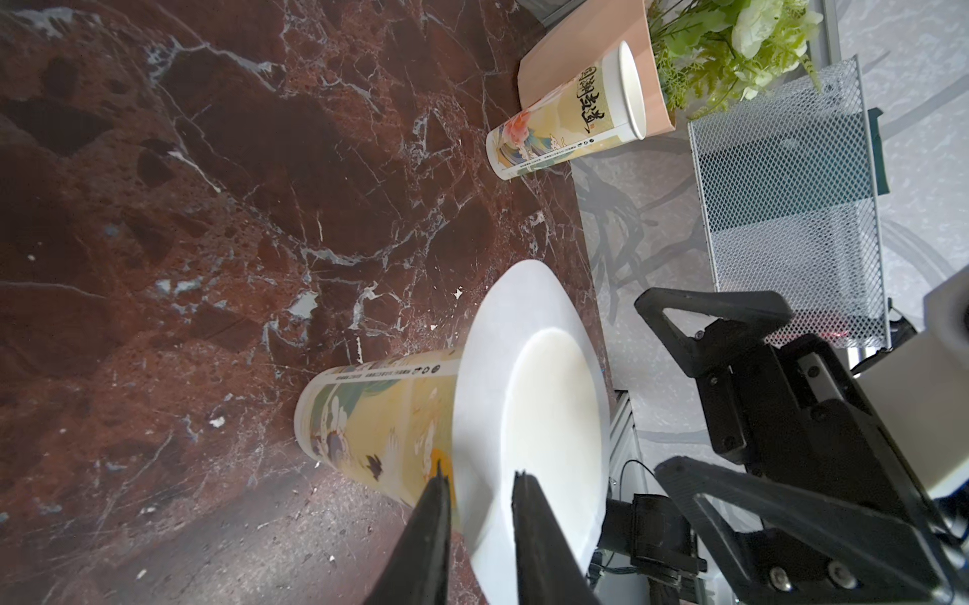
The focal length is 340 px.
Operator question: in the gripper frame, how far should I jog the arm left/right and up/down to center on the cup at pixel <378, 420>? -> Left: 4.7 cm and down: 2.5 cm.
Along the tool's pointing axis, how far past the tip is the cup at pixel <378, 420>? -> 5.1 cm.
